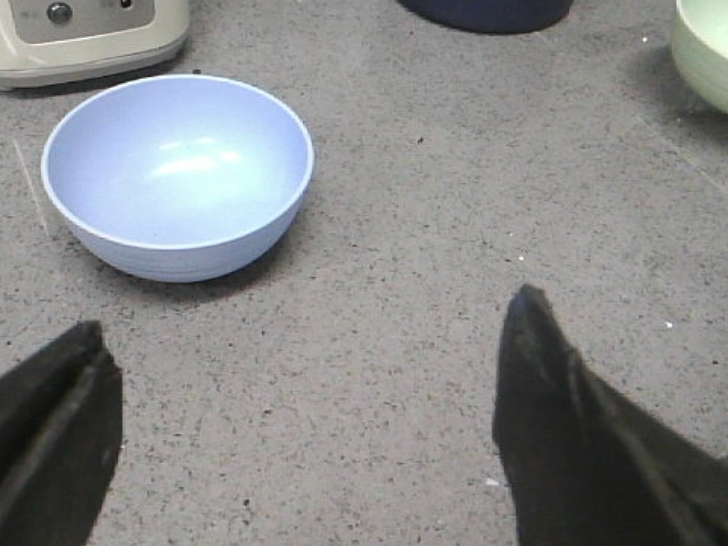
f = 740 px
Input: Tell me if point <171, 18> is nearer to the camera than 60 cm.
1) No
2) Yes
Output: 2
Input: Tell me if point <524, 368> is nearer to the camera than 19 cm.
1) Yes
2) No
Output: 1
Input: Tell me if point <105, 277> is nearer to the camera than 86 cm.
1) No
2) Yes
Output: 2
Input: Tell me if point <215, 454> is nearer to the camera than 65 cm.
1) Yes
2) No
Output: 1
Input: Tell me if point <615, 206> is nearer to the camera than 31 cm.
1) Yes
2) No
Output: 2
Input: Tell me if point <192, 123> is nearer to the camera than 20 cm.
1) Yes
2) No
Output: 2
